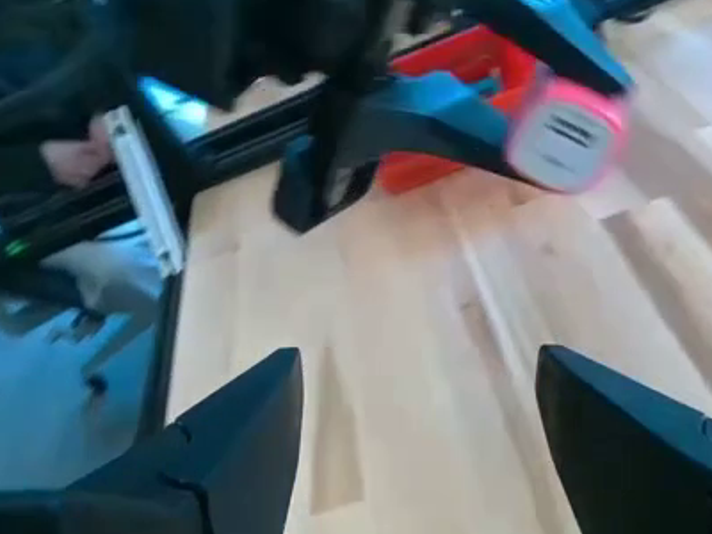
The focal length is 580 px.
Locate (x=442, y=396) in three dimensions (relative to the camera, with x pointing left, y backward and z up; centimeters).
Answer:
(-5.0, -32.9, -7.4)

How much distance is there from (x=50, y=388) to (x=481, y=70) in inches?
70.92

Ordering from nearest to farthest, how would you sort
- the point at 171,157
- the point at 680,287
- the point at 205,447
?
the point at 205,447 < the point at 680,287 < the point at 171,157

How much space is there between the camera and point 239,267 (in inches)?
18.80

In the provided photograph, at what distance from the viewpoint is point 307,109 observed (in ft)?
1.890

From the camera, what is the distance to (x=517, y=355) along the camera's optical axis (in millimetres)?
328

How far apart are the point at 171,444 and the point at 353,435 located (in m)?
0.278

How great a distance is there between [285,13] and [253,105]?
472mm

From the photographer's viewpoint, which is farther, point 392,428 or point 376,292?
point 376,292

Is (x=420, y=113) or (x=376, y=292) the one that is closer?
(x=420, y=113)

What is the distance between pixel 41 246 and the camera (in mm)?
618

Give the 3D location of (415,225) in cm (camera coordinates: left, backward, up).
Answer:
(-4.5, -43.3, 3.1)

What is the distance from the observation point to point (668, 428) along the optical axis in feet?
0.232

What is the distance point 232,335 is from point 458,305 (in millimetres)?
169

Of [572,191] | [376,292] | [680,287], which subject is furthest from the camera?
[376,292]

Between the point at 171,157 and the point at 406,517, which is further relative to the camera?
the point at 171,157

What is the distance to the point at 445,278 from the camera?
386 mm

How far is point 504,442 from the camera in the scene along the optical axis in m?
0.297

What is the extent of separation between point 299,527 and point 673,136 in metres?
0.351

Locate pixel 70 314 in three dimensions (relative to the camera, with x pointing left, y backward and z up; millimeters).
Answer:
(645, -1325, -107)

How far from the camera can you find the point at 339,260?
0.439m

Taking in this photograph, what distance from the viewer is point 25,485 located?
159.7cm
